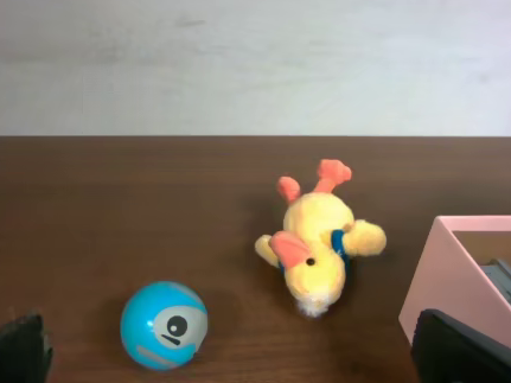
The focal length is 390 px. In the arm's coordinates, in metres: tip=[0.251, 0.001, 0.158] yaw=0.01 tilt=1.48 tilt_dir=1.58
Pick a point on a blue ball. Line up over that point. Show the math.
Blue ball: at (164, 320)
Going straight down, the gripper lands: below the picture
Offset right in the picture ≈ -0.042 m
Offset up in the picture ≈ 0.100 m
Picture right, in the arm's axes = (cos(yaw), sin(yaw)) = (cos(0.01), sin(0.01)) = (1.000, 0.010)
Picture up, in the arm's axes = (-sin(yaw), cos(yaw)) = (-0.010, 1.000)
Move = offset right × picture right + offset up × picture up = -0.042 × (1.000, 0.010) + 0.100 × (-0.010, 1.000) = (-0.043, 0.100) m
Target = tip + move = (0.251, 0.001) + (-0.043, 0.100) = (0.208, 0.101) m
Distance to move = √((-0.043)² + 0.100²) = 0.109 m
Already lined up (within 0.02 m)? 0.109 ≥ 0.02, so no
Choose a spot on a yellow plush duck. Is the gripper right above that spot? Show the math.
Yellow plush duck: at (324, 237)
Going straight down, the gripper lands: below the picture
Offset right in the picture ≈ 0.078 m
Offset up in the picture ≈ 0.197 m
Picture right, in the arm's axes = (cos(yaw), sin(yaw)) = (cos(0.01), sin(0.01)) = (1.000, 0.010)
Picture up, in the arm's axes = (-sin(yaw), cos(yaw)) = (-0.010, 1.000)
Move = offset right × picture right + offset up × picture up = 0.078 × (1.000, 0.010) + 0.197 × (-0.010, 1.000) = (0.076, 0.198) m
Target = tip + move = (0.251, 0.001) + (0.076, 0.198) = (0.327, 0.199) m
Distance to move = √(0.076² + 0.198²) = 0.212 m
Lined up (within 0.02 m)? 0.212 ≥ 0.02, so no
